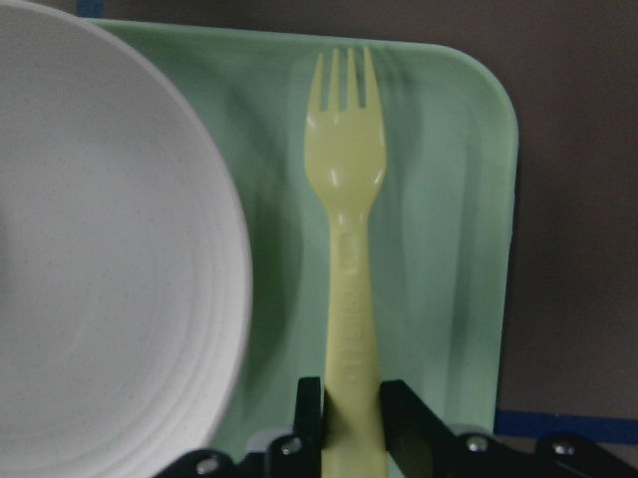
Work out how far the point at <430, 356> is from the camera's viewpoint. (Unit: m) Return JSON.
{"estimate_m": 0.177}
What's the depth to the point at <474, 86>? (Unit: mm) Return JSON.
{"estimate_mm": 177}
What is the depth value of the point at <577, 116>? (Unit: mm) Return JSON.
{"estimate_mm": 180}
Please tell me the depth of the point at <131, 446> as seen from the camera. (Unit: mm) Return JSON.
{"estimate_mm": 177}
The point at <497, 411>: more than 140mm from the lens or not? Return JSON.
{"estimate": true}
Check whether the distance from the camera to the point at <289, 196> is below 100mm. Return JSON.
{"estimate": false}
